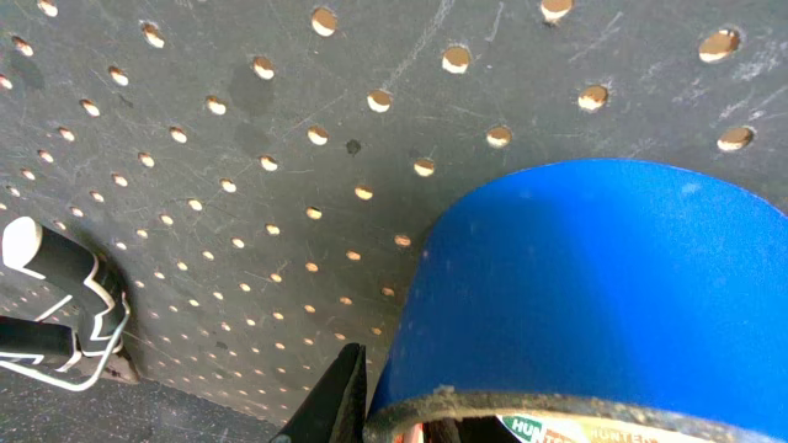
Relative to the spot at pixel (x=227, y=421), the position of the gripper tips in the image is higher.
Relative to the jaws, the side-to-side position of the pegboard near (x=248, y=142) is 42 mm left.
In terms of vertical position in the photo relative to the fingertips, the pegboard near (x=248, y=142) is further up.
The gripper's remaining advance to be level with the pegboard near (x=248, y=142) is 34 mm.
